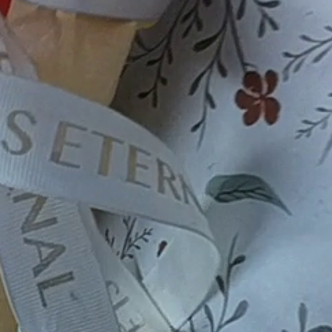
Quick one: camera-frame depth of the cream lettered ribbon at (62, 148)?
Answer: 3.5 in.
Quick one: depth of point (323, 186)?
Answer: 4.5 in.
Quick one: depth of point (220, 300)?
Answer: 5.4 in.
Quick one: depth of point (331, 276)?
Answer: 4.3 in.
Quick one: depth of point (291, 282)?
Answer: 4.7 in.
